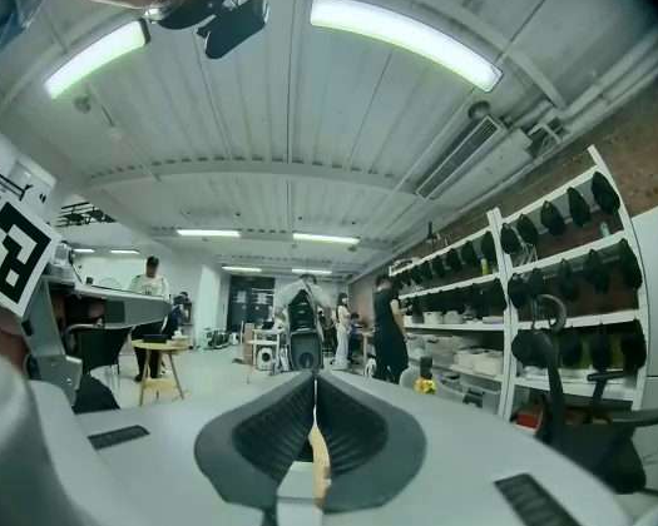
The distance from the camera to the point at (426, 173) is 8 ft.
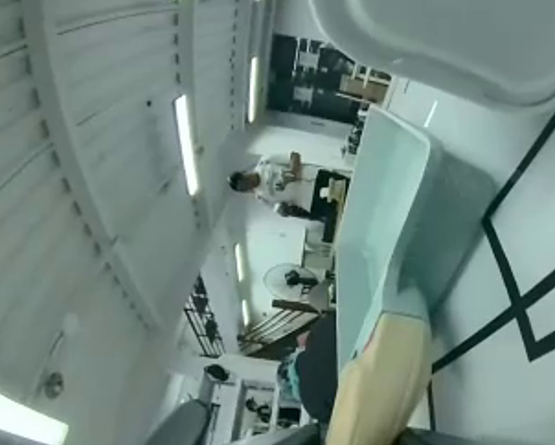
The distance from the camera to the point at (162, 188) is 13 ft.
